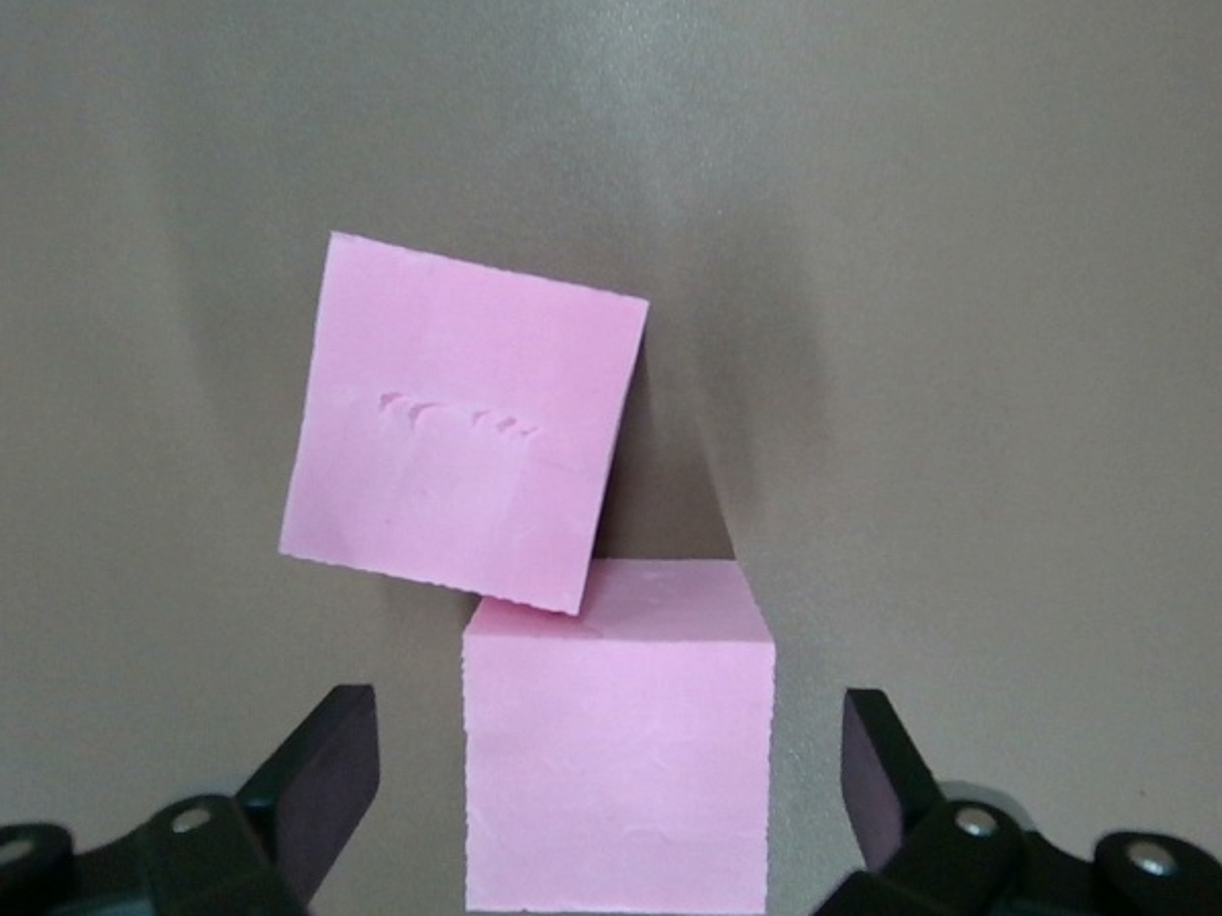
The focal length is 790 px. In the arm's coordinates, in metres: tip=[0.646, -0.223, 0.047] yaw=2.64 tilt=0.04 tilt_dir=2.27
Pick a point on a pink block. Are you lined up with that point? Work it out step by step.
Pink block: at (619, 721)
Spot straight below the gripper: (609, 734)
Offset right in the image: about 0.002 m
Offset up in the image: about 0.005 m
Image right, in the arm's axes = (cos(yaw), sin(yaw)) = (cos(2.64), sin(2.64)) = (-0.877, 0.481)
Image up, in the arm's axes = (-sin(yaw), cos(yaw)) = (-0.481, -0.877)
Move = offset right * image right + offset up * image up = 0.002 * (-0.877, 0.481) + 0.005 * (-0.481, -0.877) = (-0.004, -0.003) m
Target = tip + move = (0.646, -0.223) + (-0.004, -0.003) = (0.642, -0.226) m
Distance to move = sqrt((-0.004)^2 + (-0.003)^2) = 0.005 m
Lined up (within 0.02 m)? 0.005 < 0.02, so yes
